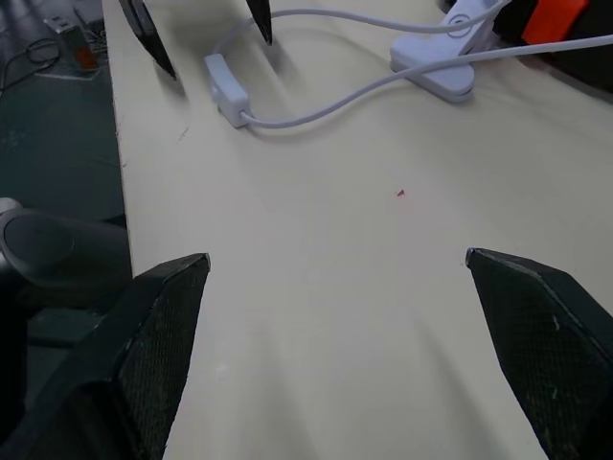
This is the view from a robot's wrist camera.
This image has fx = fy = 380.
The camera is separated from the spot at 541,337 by 71 millimeters.
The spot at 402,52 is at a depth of 294 millimeters.
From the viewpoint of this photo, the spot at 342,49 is 321 millimeters away.
